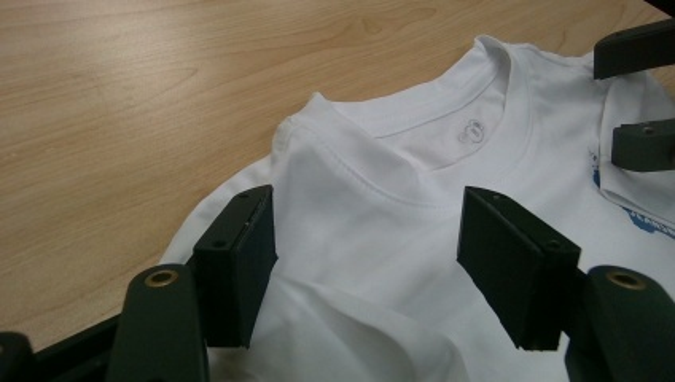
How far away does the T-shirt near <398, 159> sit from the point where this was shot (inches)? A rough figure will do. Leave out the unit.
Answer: 5
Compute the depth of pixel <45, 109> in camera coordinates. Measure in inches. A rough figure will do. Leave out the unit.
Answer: 5
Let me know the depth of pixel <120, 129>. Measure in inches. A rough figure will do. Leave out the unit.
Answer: 5
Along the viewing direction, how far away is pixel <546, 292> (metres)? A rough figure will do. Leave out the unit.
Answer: 0.07
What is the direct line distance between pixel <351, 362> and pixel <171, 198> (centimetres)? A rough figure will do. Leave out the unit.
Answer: 8
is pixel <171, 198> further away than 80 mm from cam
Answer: Yep
